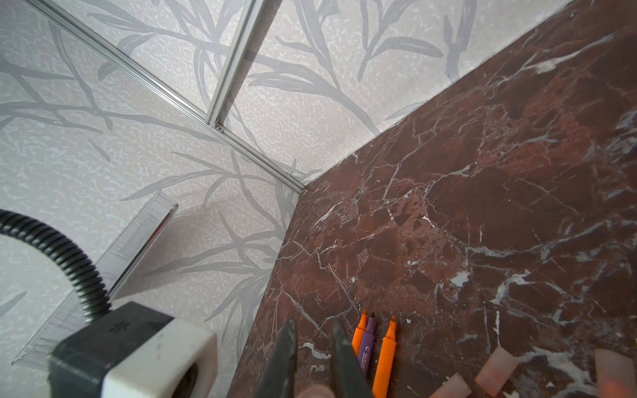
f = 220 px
<question>What is the depth value of the purple pen @ x=367, y=341, in centimetres?</question>
<answer>Estimated at 29.7 centimetres.</answer>
<question>Need depth of the spot at x=538, y=328 from the camera. (in centimetres)</question>
<answer>The camera is 18.7 centimetres from the spot at x=538, y=328.</answer>
<question>how far apart the purple pen @ x=367, y=341 and the spot at x=558, y=154
(in centimetres)</question>
<answer>They're about 29.6 centimetres apart.</answer>
<question>the depth at the spot at x=566, y=371, in centimetres?</question>
<answer>16.5 centimetres, roughly.</answer>
